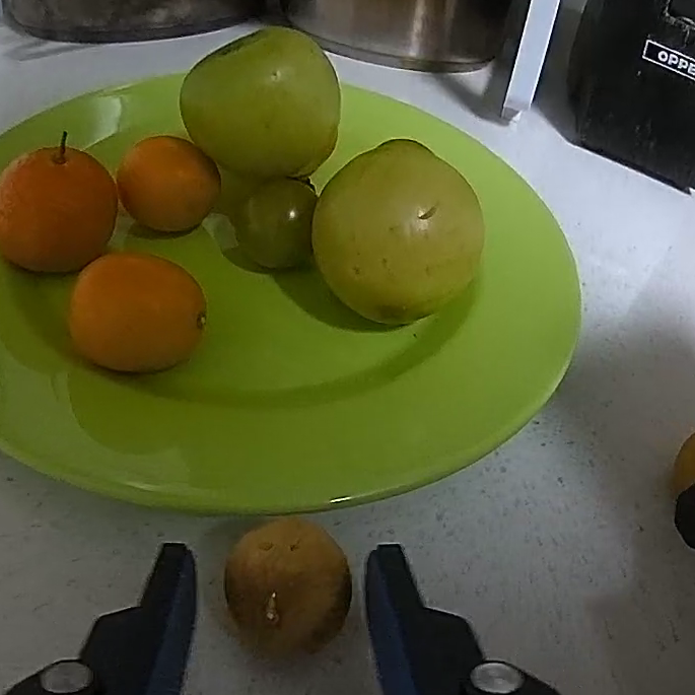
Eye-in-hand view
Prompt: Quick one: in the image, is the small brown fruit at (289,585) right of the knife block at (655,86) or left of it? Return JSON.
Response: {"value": "left"}

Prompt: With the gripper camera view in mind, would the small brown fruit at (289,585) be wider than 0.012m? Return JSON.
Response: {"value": true}

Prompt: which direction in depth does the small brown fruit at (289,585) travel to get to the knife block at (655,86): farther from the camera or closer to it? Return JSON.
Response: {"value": "farther"}

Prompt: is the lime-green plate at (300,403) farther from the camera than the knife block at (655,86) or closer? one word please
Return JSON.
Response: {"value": "closer"}

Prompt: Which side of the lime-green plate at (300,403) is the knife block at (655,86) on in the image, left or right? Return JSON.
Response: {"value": "right"}

